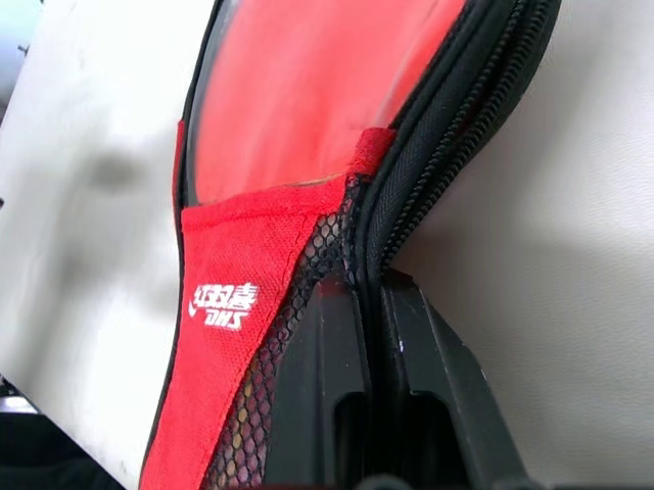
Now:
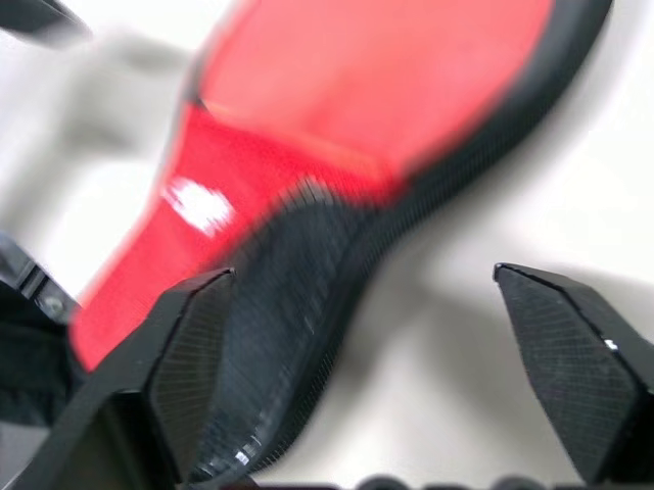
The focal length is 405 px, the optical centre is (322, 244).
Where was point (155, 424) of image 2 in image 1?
on the gripper
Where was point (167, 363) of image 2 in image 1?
on the gripper
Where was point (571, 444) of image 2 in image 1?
on the gripper
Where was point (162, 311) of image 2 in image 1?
on the gripper
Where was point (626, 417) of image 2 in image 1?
on the gripper
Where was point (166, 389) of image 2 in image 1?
on the gripper
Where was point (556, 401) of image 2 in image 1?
on the gripper
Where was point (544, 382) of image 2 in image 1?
on the gripper
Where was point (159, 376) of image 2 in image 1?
on the gripper
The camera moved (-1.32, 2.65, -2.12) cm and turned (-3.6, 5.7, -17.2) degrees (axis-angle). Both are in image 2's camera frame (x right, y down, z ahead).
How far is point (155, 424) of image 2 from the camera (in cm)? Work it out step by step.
Match in image 1: it moves with the camera, so can't triangulate
Estimated depth ≈ 6.1 cm
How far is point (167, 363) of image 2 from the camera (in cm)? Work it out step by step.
Match in image 1: it moves with the camera, so can't triangulate
Estimated depth ≈ 6.4 cm
